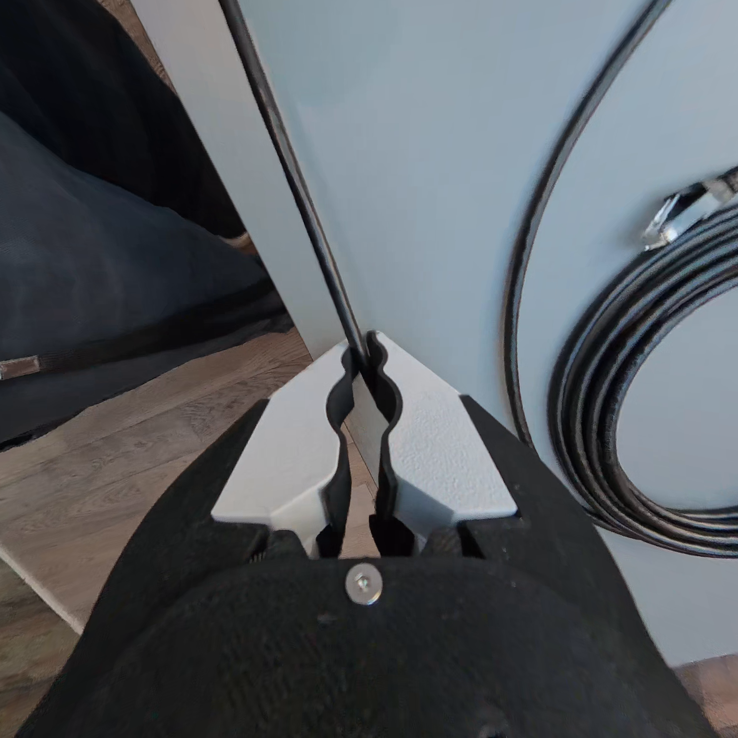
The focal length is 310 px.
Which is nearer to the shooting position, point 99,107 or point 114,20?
point 99,107

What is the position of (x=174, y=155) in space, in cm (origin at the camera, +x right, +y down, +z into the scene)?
(-25.8, -28.3, 41.1)

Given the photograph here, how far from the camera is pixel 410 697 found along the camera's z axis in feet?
0.13

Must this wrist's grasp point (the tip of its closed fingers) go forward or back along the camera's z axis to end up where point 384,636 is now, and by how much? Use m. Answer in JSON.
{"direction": "back", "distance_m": 0.109}

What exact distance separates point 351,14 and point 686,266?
0.16m

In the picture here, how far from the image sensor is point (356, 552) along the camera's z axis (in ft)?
3.88

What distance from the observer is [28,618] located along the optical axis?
1389 millimetres

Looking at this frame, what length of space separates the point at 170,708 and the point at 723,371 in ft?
0.77

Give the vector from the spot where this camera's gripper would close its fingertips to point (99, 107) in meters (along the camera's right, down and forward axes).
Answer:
(-0.260, -0.241, 0.148)

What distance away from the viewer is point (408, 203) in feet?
0.44

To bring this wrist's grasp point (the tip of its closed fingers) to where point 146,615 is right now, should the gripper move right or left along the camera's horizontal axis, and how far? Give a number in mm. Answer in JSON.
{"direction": "left", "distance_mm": 34}

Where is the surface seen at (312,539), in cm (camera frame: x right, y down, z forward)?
(-1.4, 4.1, 7.4)

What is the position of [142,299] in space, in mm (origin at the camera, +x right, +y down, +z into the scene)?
(-185, -57, 252)

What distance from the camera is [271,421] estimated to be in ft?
0.29

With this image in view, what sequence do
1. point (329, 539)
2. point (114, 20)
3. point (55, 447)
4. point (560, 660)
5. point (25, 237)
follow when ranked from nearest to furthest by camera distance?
1. point (560, 660)
2. point (25, 237)
3. point (114, 20)
4. point (329, 539)
5. point (55, 447)

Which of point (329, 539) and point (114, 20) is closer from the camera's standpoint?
point (114, 20)

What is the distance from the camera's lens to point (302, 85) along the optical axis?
0.12 m

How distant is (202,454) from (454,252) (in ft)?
0.41

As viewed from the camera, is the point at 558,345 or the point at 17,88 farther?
the point at 17,88

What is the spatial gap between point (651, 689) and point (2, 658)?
2.68 meters

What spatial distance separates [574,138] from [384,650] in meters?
0.17

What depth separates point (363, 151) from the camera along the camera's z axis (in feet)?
0.42

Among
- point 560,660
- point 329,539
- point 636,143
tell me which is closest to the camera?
point 560,660

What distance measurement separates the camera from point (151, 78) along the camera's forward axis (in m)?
0.36

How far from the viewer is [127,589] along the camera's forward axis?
0.05m

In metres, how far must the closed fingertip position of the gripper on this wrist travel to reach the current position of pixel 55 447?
1.46

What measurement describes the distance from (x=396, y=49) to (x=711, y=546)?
28.2 cm
